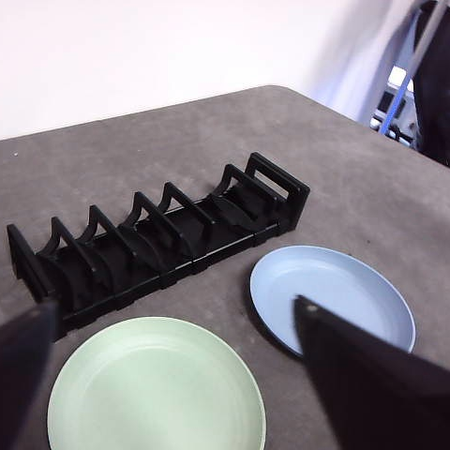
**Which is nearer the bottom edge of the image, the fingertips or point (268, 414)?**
Point (268, 414) is closer to the bottom edge than the fingertips.

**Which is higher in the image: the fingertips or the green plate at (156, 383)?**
The fingertips are higher in the image.

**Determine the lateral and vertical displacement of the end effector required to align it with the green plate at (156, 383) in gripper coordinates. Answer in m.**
It's 0.019 m left and 0.230 m down.

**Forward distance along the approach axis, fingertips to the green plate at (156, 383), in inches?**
That'd be 9.2 in.

